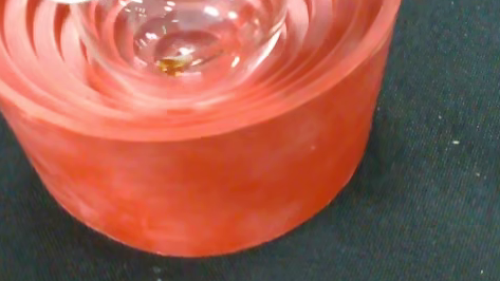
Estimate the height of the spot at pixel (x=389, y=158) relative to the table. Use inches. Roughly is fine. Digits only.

0

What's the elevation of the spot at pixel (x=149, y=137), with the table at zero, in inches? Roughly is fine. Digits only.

2

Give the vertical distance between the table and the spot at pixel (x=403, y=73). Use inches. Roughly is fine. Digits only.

0

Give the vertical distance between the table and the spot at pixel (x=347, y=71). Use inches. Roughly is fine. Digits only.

2

